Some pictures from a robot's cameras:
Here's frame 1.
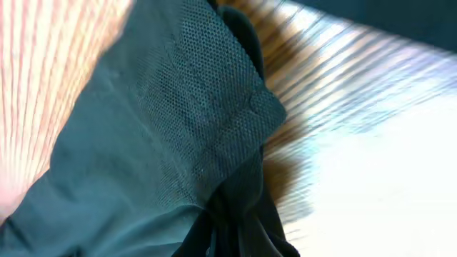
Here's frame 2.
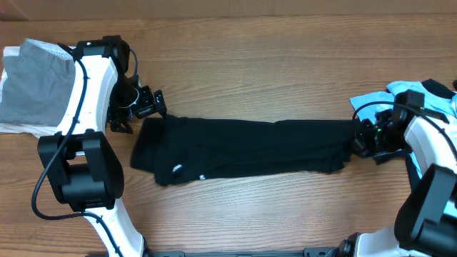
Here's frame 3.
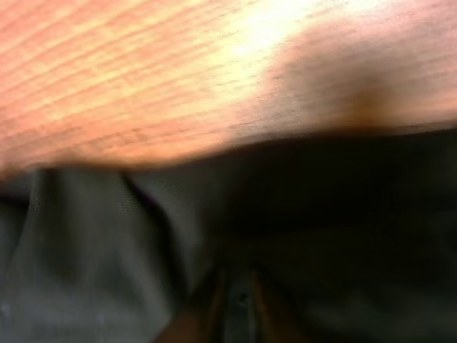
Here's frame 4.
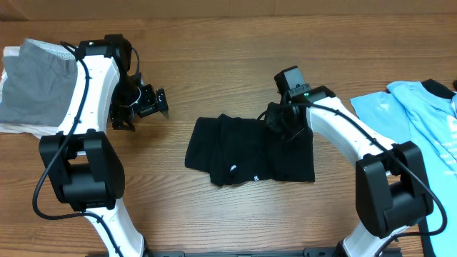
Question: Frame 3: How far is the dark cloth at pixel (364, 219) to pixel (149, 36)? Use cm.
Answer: Just about 11 cm.

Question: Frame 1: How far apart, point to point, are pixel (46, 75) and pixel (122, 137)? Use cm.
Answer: That's roughly 8 cm.

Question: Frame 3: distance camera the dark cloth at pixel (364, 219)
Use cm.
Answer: 11 cm or so.

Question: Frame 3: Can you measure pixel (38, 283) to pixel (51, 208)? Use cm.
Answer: The distance is about 3 cm.

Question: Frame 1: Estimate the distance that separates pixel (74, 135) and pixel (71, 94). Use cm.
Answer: ~4 cm

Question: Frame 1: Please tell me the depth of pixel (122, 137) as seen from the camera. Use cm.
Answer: 17 cm.

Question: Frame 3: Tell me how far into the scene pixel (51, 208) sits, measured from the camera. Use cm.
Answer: It's roughly 13 cm from the lens.

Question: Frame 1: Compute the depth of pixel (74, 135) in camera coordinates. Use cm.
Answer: Estimated at 19 cm.

